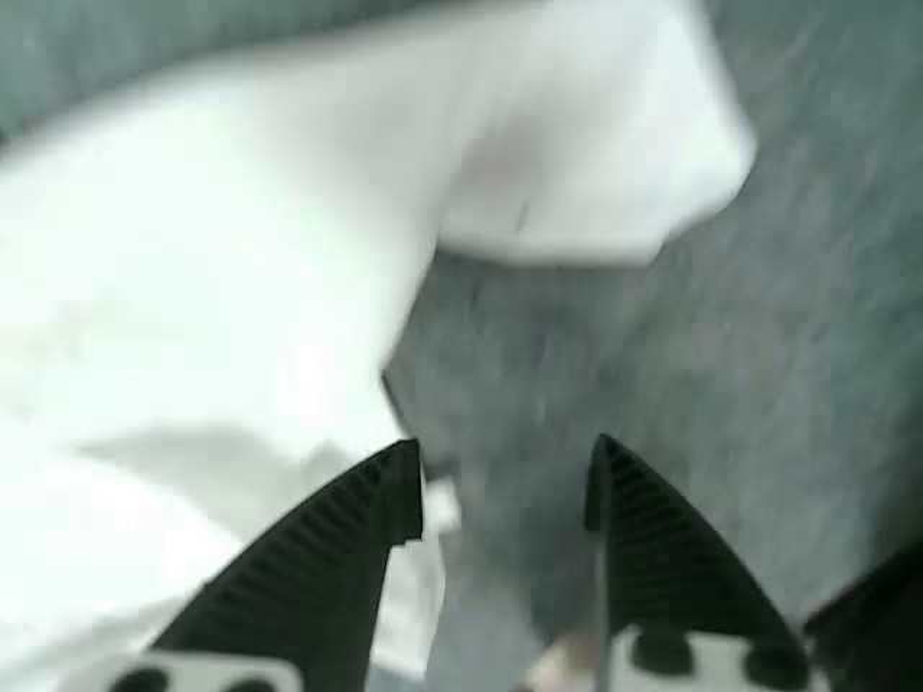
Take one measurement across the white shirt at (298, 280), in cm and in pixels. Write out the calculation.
Physical span: about 13.3 cm
Opposite edges: (147, 81), (382, 390)
Span in pixels = sqrt((382 - 147)^2 + (390 - 81)^2) = 388 px
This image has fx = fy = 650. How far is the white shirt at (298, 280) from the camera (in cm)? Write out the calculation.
Distance = focal length * physical span / span in pixels = 650 * 13.3 / 388 = 22.3 cm
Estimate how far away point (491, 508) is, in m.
0.25
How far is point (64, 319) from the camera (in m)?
0.23
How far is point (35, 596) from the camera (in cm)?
22.0
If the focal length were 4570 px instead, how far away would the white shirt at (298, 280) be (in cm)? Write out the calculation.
Distance = focal length * physical span / span in pixels = 4570 * 13.3 / 388 = 156.7 cm
